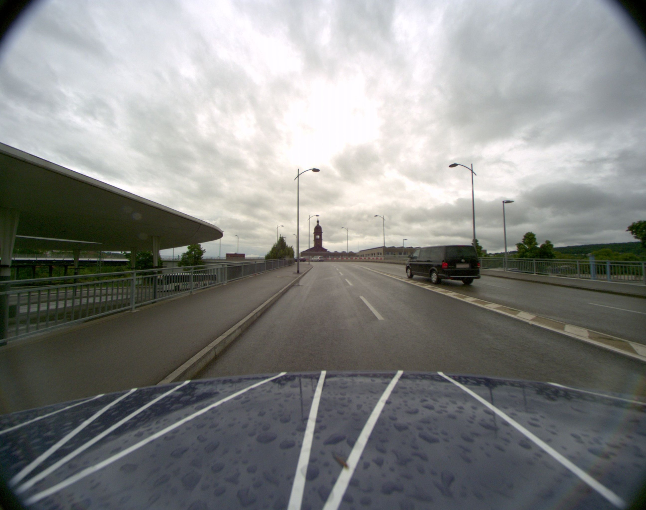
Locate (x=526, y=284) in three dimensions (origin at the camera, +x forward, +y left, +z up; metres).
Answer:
(11.92, -10.63, -1.43)

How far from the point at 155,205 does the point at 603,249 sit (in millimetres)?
117801

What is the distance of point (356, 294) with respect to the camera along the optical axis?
9.17 metres

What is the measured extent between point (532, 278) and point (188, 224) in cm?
2316

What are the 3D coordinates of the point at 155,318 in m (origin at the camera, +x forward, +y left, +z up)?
(5.45, 4.06, -1.47)

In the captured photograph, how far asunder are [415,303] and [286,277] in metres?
9.93

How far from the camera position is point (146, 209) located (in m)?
12.8

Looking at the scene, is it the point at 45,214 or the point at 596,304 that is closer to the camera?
the point at 596,304

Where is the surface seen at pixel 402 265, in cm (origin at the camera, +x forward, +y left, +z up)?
(2954, -1025, -100)

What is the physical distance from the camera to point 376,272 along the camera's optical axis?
18846 mm

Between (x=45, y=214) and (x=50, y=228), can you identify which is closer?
(x=45, y=214)

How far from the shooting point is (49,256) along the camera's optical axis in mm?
60450

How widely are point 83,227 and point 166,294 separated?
558 inches

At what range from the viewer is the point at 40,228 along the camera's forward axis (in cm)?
1610

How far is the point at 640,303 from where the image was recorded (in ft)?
24.8

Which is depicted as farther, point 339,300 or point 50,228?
point 50,228

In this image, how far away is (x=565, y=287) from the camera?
10.5 metres

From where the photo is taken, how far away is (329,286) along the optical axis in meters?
11.6

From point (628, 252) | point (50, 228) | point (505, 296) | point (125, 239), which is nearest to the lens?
point (505, 296)

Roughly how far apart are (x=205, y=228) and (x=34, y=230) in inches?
445

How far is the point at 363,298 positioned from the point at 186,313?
566 centimetres

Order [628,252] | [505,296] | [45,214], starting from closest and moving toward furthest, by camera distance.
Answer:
[505,296]
[45,214]
[628,252]

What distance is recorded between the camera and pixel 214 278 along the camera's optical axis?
32.2ft
